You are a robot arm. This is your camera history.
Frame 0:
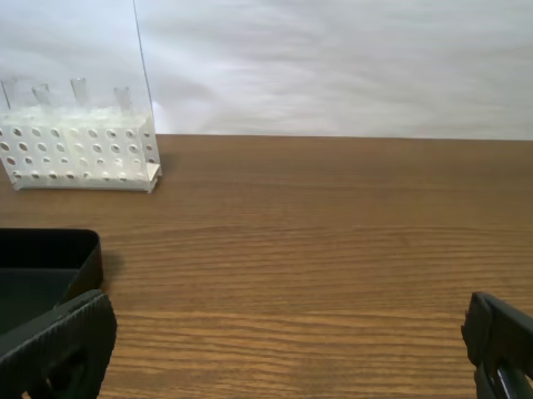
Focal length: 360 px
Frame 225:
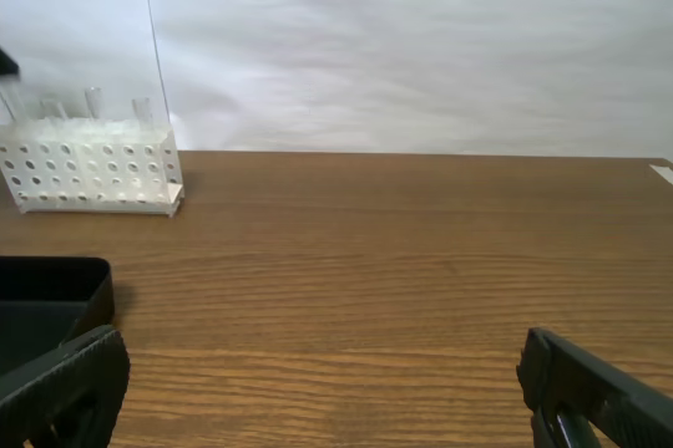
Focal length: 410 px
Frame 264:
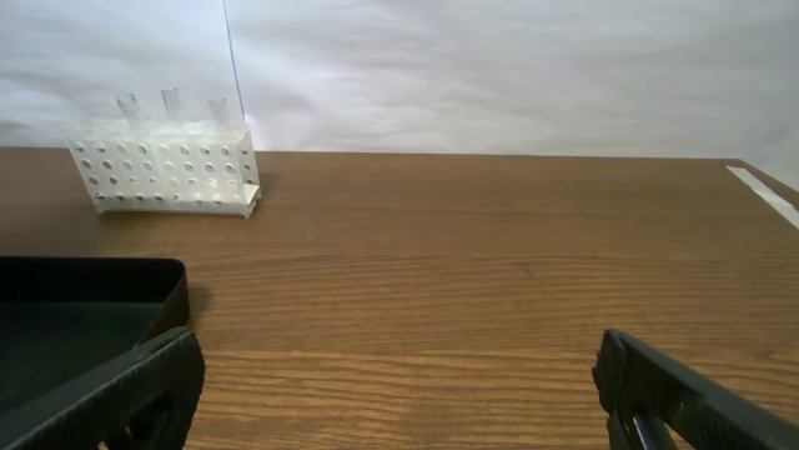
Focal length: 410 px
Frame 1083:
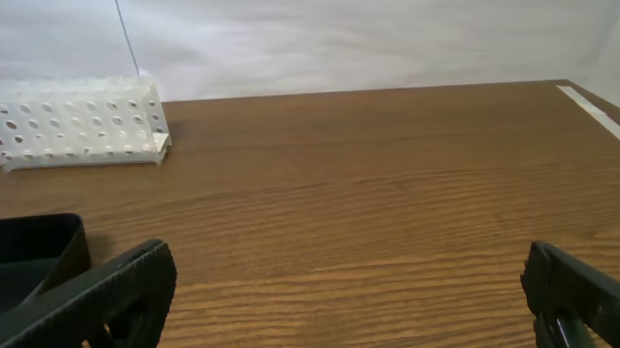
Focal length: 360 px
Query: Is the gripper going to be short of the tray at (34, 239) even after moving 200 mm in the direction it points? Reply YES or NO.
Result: NO
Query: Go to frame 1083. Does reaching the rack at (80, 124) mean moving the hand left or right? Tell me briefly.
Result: Pretty sure it's left.
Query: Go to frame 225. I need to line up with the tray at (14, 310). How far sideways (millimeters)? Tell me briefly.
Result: Something like 263 mm left.
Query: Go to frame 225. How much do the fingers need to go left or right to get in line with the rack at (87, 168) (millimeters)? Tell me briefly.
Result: 277 mm left, approximately.
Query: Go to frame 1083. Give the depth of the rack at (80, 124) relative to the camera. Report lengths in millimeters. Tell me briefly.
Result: Looks like 406 mm.
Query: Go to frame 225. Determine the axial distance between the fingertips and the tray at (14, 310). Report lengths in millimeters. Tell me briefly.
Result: Approximately 152 mm.
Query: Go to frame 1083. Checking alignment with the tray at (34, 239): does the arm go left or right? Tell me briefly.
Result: Going by the photo, left.
